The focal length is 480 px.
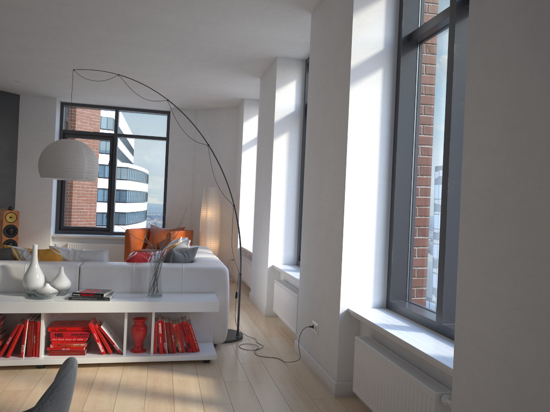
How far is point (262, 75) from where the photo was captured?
20.7 feet

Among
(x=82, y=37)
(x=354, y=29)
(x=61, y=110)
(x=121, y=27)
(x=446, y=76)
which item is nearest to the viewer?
(x=446, y=76)

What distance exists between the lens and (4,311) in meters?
3.42

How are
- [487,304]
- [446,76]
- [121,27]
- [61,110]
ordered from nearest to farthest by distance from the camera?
[487,304]
[446,76]
[121,27]
[61,110]

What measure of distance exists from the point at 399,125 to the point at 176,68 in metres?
3.80

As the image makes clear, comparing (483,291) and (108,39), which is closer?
(483,291)

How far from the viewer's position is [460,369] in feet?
6.34

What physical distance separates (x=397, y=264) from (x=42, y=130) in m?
7.20

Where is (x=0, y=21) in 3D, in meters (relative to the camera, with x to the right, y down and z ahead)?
(-2.75, -1.85, 4.76)

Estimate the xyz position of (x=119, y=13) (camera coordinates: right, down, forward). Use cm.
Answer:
(-144, -179, 441)

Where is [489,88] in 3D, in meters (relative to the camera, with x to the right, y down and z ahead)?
(0.82, -0.45, 1.83)

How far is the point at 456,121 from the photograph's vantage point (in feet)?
8.75

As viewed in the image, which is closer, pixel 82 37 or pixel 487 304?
pixel 487 304

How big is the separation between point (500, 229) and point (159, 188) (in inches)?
318

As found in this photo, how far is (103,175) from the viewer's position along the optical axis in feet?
29.4

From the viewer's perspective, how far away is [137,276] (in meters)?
3.99

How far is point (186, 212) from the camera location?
8.86 m

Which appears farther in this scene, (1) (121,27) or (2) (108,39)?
(2) (108,39)

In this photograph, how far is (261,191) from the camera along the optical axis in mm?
6050

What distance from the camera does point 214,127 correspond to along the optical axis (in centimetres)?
863

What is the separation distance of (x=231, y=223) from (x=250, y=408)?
551 centimetres

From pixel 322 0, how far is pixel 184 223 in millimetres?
5721

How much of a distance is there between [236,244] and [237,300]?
5.35 ft
